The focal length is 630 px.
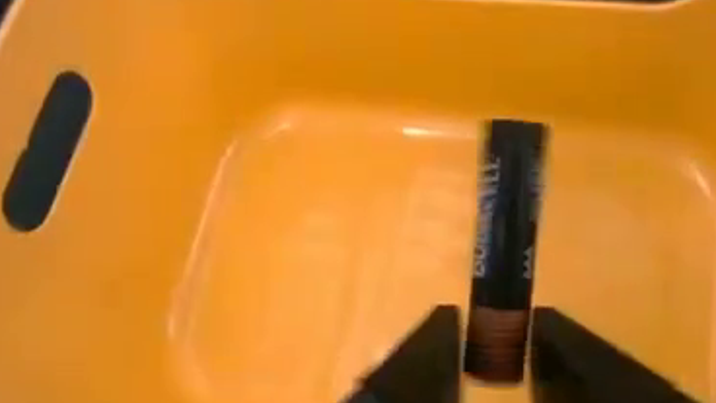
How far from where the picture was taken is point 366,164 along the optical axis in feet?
1.032

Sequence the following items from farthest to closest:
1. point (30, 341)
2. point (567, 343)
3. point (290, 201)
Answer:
point (290, 201) > point (30, 341) > point (567, 343)

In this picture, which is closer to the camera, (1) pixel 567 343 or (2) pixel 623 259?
(1) pixel 567 343

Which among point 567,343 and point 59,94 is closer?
point 567,343

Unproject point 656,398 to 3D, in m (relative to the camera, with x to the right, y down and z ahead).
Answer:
(0.034, 0.022, 0.067)

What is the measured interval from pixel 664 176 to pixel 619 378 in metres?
0.236

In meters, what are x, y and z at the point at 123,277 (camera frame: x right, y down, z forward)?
(-0.097, 0.032, 0.275)

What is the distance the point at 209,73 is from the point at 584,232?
18.5 cm

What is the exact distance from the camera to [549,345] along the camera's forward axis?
0.278 feet

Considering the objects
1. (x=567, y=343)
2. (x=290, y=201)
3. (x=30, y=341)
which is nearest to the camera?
(x=567, y=343)

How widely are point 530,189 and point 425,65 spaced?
0.193m

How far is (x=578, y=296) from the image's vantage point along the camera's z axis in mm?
269

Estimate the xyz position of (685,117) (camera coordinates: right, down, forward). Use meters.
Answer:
(0.145, -0.037, 0.264)

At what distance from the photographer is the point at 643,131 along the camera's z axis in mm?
280

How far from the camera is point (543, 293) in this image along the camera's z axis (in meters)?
0.274

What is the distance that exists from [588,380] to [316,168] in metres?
0.255

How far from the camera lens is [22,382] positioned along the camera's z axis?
22.0cm

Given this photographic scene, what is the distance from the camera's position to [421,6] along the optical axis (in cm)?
25.5

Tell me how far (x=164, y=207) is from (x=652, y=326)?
8.80 inches

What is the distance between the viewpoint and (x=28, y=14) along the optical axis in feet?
0.770

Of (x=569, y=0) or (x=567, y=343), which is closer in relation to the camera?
(x=567, y=343)

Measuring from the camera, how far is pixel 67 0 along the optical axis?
24.3cm

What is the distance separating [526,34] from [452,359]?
20.0 cm
